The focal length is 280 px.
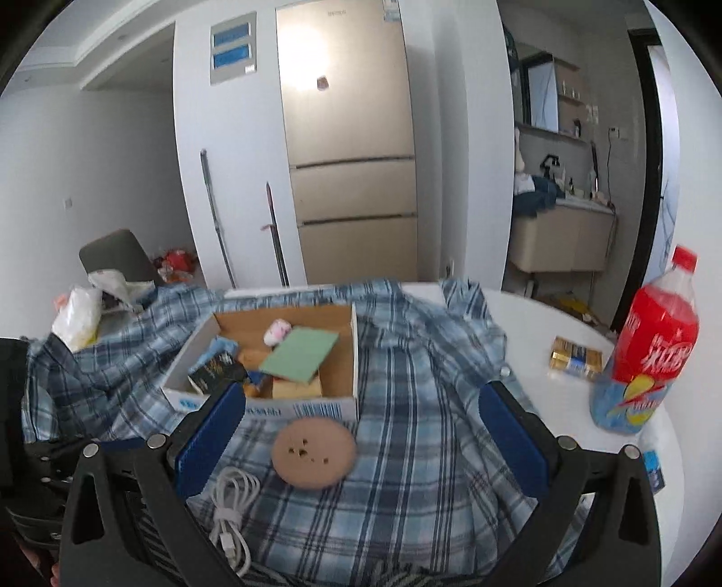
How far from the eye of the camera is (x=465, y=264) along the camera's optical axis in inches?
51.64

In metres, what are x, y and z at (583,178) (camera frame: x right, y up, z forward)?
(1.590, 0.875, 1.345)

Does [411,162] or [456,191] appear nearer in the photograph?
[411,162]

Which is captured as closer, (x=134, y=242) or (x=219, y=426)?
(x=219, y=426)

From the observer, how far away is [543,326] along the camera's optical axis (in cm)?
38.7

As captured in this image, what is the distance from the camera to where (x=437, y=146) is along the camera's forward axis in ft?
4.624

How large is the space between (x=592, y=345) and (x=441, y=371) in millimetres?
275

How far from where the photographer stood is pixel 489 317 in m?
0.420

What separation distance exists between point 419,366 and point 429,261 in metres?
1.536

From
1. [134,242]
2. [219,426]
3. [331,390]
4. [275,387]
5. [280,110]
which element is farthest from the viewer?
[280,110]

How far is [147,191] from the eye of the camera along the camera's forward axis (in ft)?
7.513

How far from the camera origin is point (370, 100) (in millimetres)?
879

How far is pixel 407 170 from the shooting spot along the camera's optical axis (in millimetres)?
1024

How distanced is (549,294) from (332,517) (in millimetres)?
2217

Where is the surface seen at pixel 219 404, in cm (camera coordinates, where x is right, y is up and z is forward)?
(-5.0, -3.6, 8.5)

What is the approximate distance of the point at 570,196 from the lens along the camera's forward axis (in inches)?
48.85

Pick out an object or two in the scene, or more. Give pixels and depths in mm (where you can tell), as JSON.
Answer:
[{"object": "counter", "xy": [542, 316], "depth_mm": 413}, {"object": "cardboard box", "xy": [315, 407], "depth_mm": 262}, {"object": "white cable", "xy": [232, 510]}, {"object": "tan disc", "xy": [314, 453], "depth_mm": 229}]

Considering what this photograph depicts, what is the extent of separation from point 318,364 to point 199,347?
0.197m
